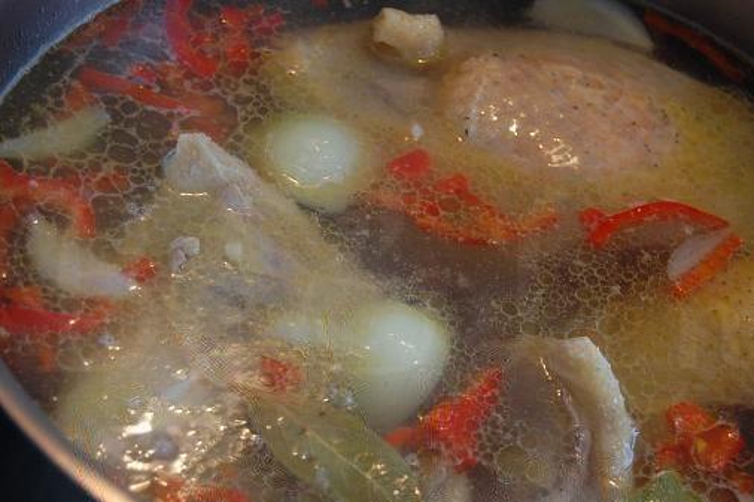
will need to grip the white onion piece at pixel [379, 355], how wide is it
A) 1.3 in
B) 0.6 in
A) 1.3 in

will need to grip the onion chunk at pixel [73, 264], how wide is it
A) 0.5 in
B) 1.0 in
A) 0.5 in

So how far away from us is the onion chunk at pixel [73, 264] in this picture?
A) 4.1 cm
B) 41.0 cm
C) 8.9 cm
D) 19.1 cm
B) 41.0 cm

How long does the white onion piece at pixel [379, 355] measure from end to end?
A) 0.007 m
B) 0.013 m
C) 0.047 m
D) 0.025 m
C) 0.047 m

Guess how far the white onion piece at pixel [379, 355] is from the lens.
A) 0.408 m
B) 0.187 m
A) 0.408 m

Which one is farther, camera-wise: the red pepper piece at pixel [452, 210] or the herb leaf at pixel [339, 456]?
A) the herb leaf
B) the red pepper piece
B) the red pepper piece

